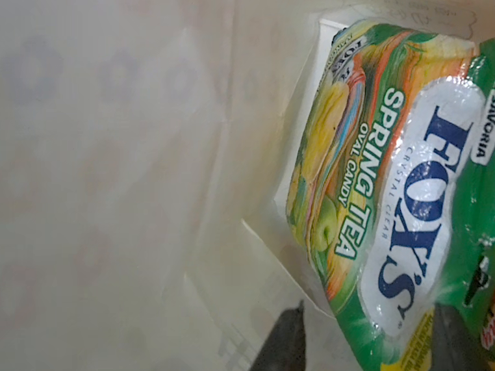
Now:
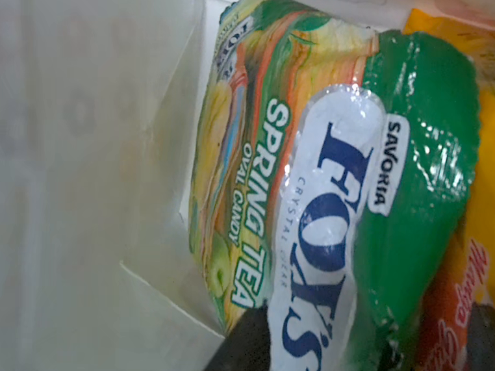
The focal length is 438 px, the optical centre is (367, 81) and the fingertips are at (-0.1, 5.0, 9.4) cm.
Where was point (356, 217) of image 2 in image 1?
[455, 176]
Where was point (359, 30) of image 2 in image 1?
[462, 41]
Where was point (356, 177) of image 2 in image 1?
[456, 146]
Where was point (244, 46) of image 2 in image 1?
[360, 55]
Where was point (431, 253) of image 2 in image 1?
out of view
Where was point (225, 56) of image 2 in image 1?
[340, 64]
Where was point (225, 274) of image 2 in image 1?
[331, 230]
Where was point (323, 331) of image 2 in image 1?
[418, 271]
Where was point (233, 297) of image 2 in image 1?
[337, 249]
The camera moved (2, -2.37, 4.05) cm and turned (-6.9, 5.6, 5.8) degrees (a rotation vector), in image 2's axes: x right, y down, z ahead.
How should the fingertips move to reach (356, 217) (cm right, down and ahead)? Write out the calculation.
Same point in image 1: (455, 176)
Lens distortion: small
With the camera's turn undone = (455, 176) rotated by (6.9, -5.6, -5.8) degrees = (416, 114)
Shift in y = 114 - 217 = -103 px
Pixels from centre = 114 - 81 = 33 px
Depth = (focal length * move down - pixels from centre * move ahead) / shift = (438 * (-2.37) - 33 * 4.05) / (-103) = (-1038.06 - 133.65) / (-103) = -1171.71 / (-103) = 11.4 cm
Right of the camera ≈ -0.3 cm
Down from the camera ≈ 3.3 cm
Offset = (right, down, depth) - fingertips = (-0.3, 3.3, 11.4) - (-0.1, 5.0, 9.4) = (-0.2, -1.7, 2.0) cm
Between the fingers? no
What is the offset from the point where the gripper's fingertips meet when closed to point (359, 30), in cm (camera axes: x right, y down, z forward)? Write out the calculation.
Same point in image 1: (462, 41)
Lens distortion: small
With the camera's turn undone = (462, 41) rotated by (6.9, -5.6, -5.8) degrees = (412, -19)
Shift in x = 412 - 359 = 53 px
Pixels from centre = 412 - 367 = 45 px
Depth = (focal length * move right - pixels from centre * move ahead) / shift = (438 * 2 - 45 * 4.05) / 53 = (876 - 182.25) / 53 = 693.75 / 53 = 13.1 cm
Right of the camera = (x - centre x) * depth / focal length = (359 - 367) * 13.1 / 438 = -0.2 cm
Down from the camera = (y - centre y) * depth / focal length = (30 - 81) * 13.1 / 438 = -1.5 cm
Offset = (right, down, depth) - fingertips = (-0.2, -1.5, 13.1) - (-0.1, 5.0, 9.4) = (-0.1, -6.5, 3.7) cm
Between the fingers? no
